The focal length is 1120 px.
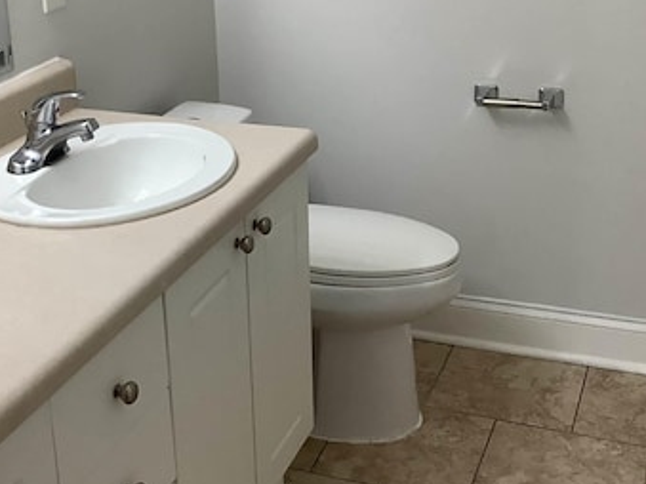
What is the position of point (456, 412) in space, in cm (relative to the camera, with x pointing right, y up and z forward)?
(30, -39, 263)

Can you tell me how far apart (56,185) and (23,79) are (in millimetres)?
316

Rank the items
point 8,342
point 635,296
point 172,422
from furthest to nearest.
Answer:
1. point 635,296
2. point 172,422
3. point 8,342

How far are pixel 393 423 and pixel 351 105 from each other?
2.59ft

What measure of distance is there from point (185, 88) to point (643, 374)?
4.26 ft

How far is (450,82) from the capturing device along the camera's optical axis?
268 cm

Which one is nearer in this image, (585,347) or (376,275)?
(376,275)

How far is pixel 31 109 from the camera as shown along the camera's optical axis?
187 cm

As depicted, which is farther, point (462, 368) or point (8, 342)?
point (462, 368)

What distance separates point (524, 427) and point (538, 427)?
3 centimetres

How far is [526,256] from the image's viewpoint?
9.16 ft

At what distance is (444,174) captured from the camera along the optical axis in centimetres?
278

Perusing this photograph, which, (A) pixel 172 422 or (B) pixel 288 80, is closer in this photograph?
(A) pixel 172 422

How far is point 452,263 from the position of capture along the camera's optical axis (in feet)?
7.86

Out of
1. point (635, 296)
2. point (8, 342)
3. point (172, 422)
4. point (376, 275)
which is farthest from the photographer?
point (635, 296)

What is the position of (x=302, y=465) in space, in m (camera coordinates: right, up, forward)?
(-0.05, -0.48, 2.46)

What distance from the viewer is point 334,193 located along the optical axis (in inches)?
114

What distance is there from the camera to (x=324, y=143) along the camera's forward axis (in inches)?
112

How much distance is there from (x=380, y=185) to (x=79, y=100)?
3.53ft

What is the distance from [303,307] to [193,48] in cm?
88

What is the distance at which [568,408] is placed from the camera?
264 centimetres

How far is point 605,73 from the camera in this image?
8.33 feet

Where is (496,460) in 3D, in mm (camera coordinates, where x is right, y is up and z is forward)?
(369, -463, 2461)
